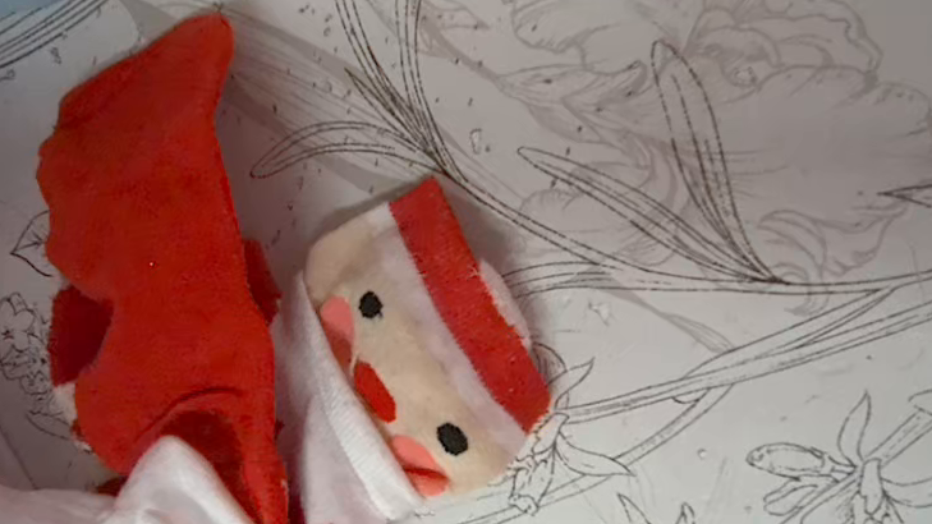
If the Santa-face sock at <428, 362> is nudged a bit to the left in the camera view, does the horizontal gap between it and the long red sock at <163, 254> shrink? yes
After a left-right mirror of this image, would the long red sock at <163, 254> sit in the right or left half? right
